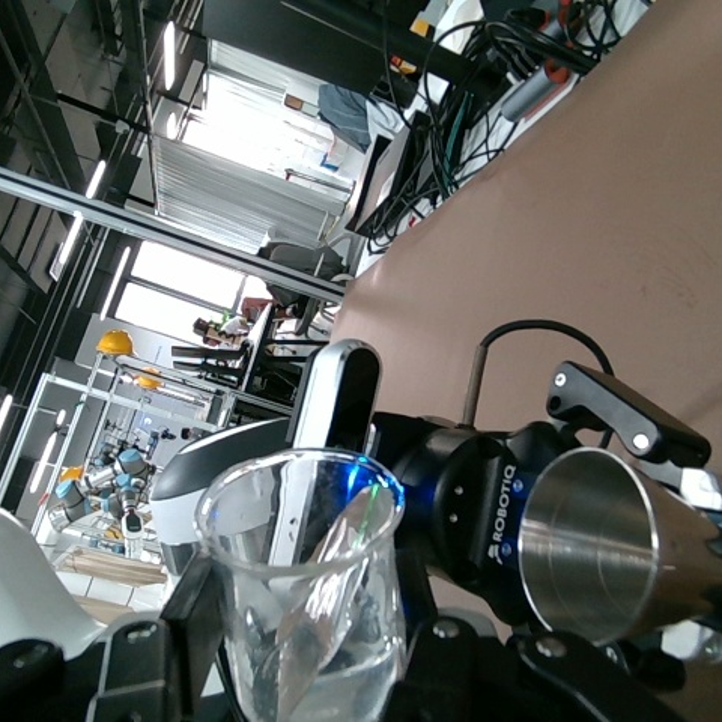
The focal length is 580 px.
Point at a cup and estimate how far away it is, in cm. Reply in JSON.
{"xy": [295, 525], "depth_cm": 16.7}
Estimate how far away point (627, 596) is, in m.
0.157
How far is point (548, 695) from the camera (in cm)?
9.9
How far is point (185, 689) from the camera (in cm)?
12.0
